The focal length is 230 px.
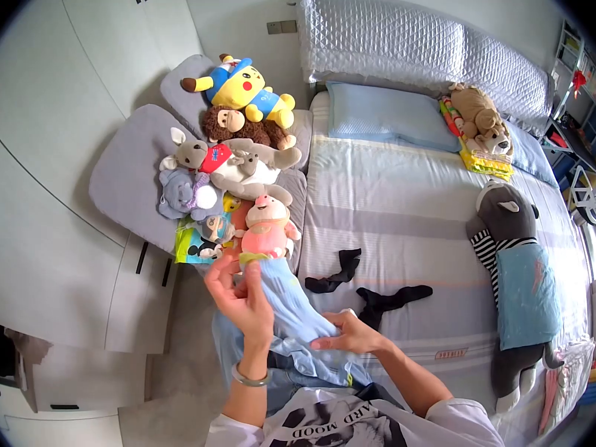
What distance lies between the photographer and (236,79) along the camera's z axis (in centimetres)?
75.4

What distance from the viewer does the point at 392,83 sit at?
3.418 feet

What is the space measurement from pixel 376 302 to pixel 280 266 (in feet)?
1.45

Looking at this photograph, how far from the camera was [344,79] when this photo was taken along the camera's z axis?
1.07 metres

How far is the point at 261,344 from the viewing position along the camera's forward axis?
0.29 meters

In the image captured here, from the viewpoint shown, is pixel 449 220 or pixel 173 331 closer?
pixel 449 220

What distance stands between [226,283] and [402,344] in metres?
0.58

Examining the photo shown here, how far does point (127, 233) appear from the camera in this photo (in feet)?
2.42

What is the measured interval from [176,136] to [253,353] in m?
0.57

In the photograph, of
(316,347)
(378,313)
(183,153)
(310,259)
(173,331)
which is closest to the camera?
(316,347)

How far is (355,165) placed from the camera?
88.0cm

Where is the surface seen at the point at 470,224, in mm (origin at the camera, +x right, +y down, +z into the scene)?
(687, -4, 725)

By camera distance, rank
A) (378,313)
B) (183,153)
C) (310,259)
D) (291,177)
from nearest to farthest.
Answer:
(183,153)
(378,313)
(310,259)
(291,177)

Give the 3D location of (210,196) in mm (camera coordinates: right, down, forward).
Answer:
(-253, -79, 630)

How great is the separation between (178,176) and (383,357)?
67.4cm

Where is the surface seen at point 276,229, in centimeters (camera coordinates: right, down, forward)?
(-6.0, 1.7, 65.1)

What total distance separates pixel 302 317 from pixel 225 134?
0.73 meters

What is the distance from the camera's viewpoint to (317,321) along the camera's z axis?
348mm

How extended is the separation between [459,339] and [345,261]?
0.50 m

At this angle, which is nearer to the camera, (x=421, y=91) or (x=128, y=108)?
(x=128, y=108)

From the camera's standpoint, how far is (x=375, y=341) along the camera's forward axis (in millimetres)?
333

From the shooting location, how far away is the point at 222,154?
60.8 centimetres

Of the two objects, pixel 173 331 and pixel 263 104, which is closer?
pixel 263 104
